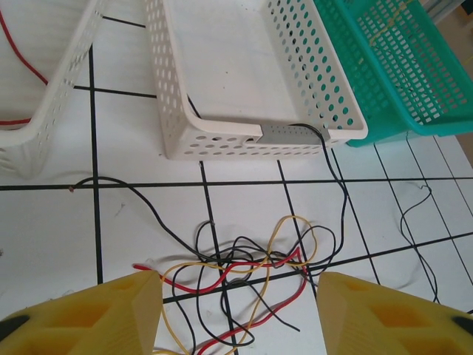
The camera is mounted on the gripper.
Operator: What would it take, sideways and vertically, for the arm to point at the white basket at <244, 57>?
A: right: 9 mm, up: 45 mm
B: right: 9 mm, down: 45 mm
Robot: A: right: 9 mm, up: 45 mm
Operator: Compute the distance along the gripper's forward axis from the finger tips to the white basket at <244, 57>.
A: 357 mm
B: 232 mm
C: 151 mm
D: 98 mm
Robot: A: 357 mm
